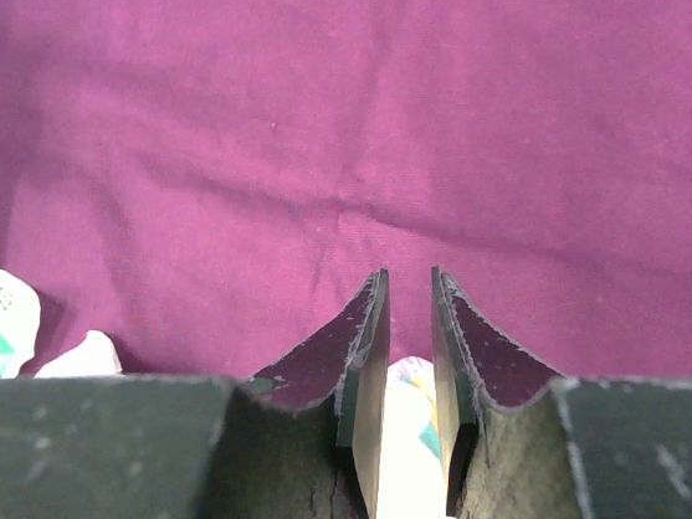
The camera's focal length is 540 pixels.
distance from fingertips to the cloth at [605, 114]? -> 15.3 centimeters
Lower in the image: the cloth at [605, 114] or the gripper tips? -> the gripper tips
